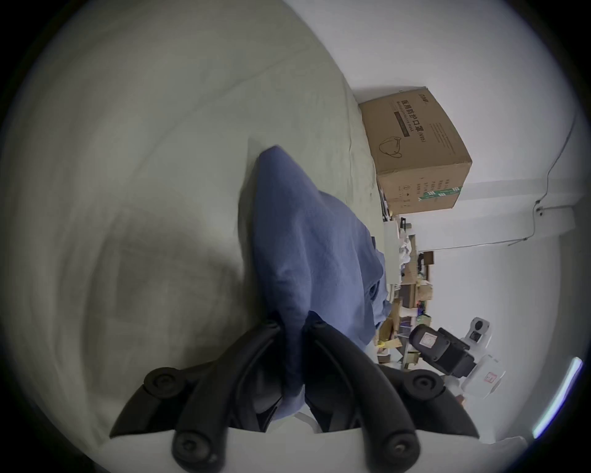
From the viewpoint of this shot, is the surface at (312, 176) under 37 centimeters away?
yes

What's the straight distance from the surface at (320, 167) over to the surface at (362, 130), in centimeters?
Going straight from the surface at (320, 167) to the surface at (362, 130) covers 60.1 centimeters.

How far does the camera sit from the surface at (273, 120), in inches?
The distance from the camera to the surface at (273, 120) is 4.8 inches.

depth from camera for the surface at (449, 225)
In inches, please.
The camera sees the surface at (449, 225) at a depth of 86.7 inches.

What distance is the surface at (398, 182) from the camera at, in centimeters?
The surface at (398, 182) lies at roughly 73.0 centimeters from the camera.

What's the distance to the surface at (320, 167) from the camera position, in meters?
From the lens, the surface at (320, 167) is about 0.185 meters away.

